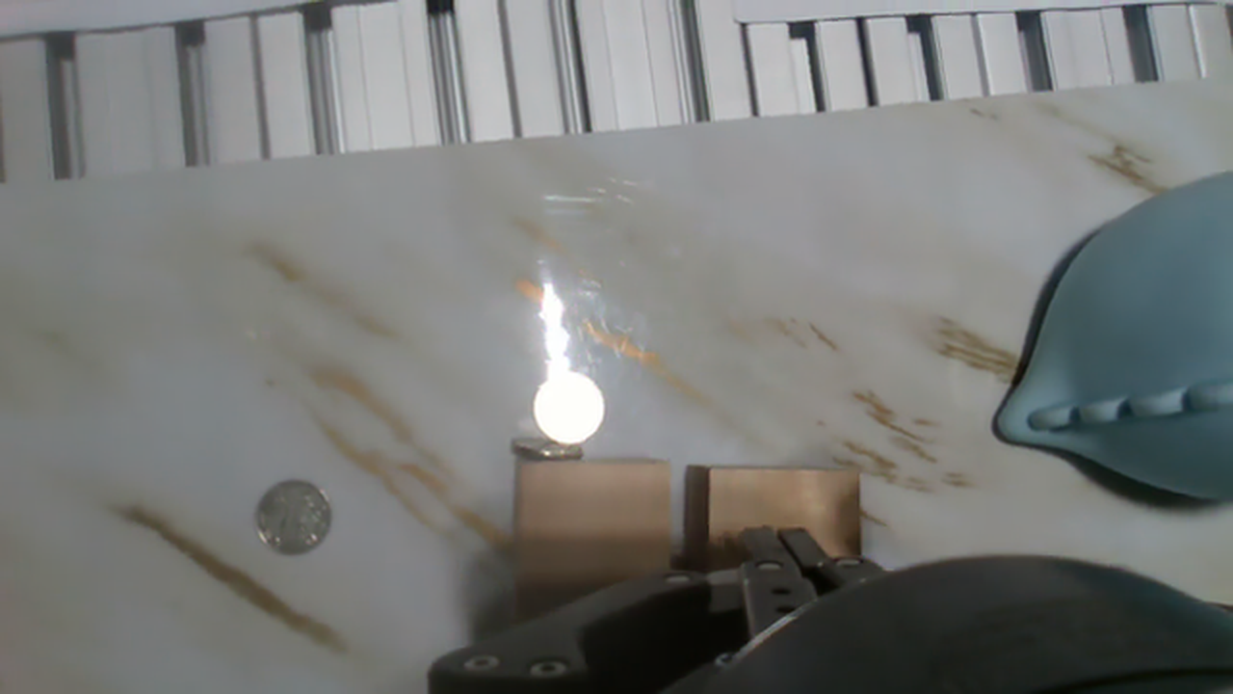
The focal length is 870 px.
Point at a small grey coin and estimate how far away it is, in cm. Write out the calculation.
Location: (293, 509)
Endpoints: (293, 480), (293, 554)
Span in pixels = 554 - 480 = 74 px
True span ≈ 2.5 cm
Depth = focal length · true span / span in pixels = 870 · 2.5 / 74 = 29.4 cm
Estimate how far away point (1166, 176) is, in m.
0.343
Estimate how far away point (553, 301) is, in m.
0.317
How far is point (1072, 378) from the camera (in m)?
0.300
